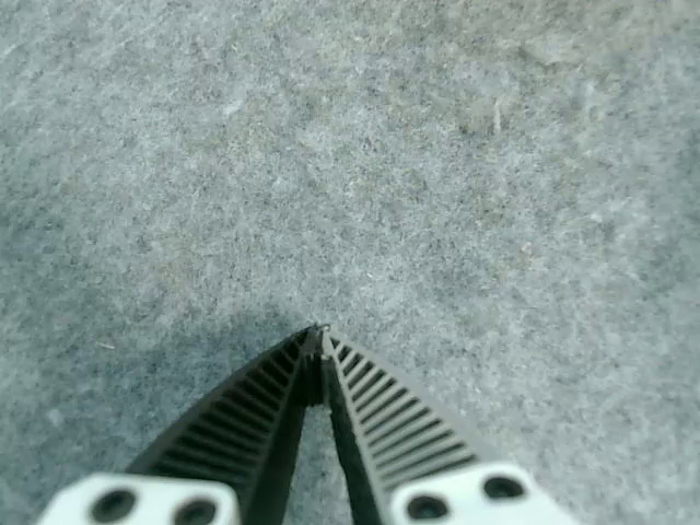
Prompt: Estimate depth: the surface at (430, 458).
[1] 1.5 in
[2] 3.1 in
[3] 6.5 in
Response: [2]

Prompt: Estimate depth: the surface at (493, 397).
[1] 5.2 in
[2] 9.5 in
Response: [1]

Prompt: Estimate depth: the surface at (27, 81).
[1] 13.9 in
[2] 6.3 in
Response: [2]

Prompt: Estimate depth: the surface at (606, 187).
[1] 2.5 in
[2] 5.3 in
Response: [2]

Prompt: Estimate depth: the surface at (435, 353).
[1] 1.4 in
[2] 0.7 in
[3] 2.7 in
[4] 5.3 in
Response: [4]

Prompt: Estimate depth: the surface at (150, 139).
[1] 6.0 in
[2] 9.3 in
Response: [1]

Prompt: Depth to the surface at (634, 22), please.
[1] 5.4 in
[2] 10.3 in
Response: [1]

